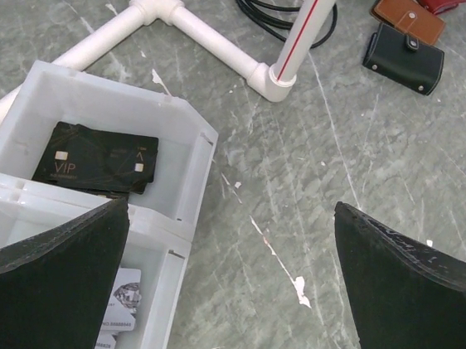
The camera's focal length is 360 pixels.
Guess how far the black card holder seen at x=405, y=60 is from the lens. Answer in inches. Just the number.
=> 19.6
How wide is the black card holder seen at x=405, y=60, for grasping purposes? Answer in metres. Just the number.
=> 0.069
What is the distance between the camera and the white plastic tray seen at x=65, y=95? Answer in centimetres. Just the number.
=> 35.0
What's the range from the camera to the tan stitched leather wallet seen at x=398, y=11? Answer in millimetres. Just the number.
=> 540
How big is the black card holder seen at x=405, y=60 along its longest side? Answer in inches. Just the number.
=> 4.4
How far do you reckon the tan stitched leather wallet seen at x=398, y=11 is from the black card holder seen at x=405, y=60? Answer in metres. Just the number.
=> 0.098
